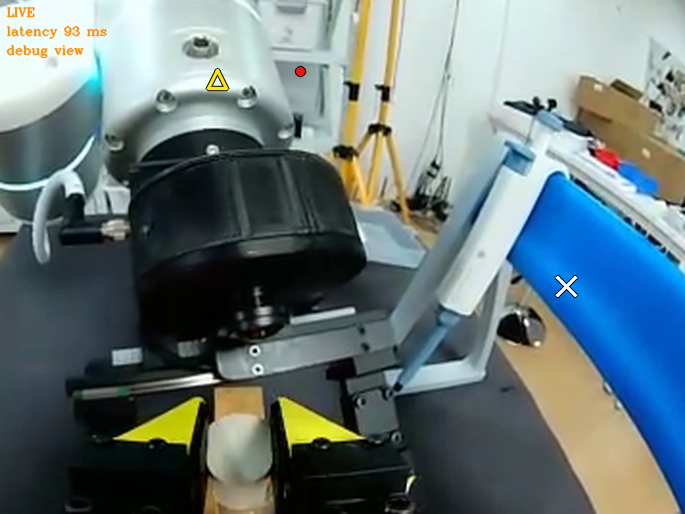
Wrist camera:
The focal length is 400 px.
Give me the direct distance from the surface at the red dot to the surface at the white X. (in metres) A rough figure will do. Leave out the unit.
2.2
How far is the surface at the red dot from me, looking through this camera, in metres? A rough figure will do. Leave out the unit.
2.1
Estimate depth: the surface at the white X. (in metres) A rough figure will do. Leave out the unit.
0.2
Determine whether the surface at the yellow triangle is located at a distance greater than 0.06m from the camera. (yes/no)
yes
